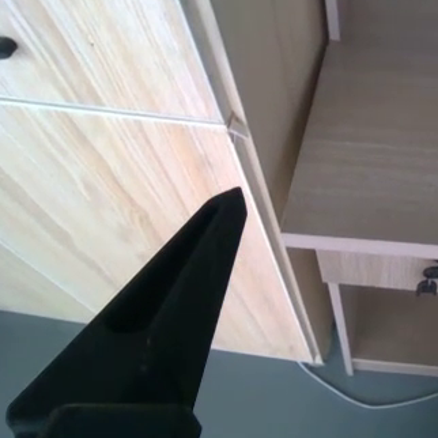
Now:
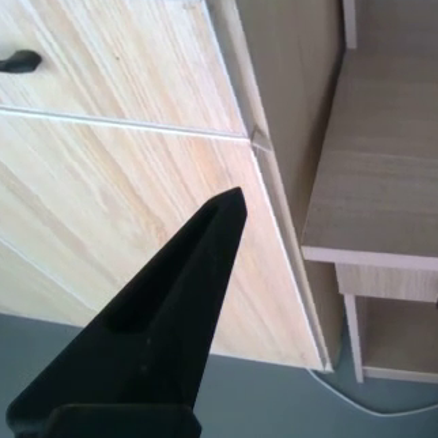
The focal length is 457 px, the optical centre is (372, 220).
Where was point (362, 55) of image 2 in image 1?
[345, 46]
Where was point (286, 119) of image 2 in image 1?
[265, 107]
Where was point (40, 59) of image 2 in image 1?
[15, 45]
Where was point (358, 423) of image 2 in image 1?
[348, 415]
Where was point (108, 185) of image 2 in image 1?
[90, 174]
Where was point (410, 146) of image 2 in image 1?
[390, 135]
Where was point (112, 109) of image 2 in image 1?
[89, 96]
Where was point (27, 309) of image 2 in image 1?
[17, 304]
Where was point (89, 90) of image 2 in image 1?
[66, 77]
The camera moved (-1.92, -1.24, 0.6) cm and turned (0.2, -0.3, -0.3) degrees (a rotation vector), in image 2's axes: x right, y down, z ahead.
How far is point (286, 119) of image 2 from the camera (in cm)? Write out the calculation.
In image 1: (265, 107)
Lens distortion: small
Corrected for the turn = (265, 107) rotated by (-0.2, 0.3, 0.3) degrees = (268, 108)
Parallax in x = 268 - 286 = -18 px
Pixels from centre = 268 - 372 = -104 px
Depth = (focal length * move right - pixels from centre * move ahead) / parallax = (457 * (-1.92) - (-104) * 0.6) / (-18) = (-877.44 - (-62.4)) / (-18) = -815.04 / (-18) = 45.3 cm
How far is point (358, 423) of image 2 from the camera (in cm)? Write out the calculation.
In image 1: (348, 415)
Lens distortion: small
Corrected for the turn = (348, 415) rotated by (-0.2, 0.3, 0.3) degrees = (349, 417)
Parallax in x = 349 - 358 = -9 px, too small to triangulate
Depth by eye: about 101.7 cm
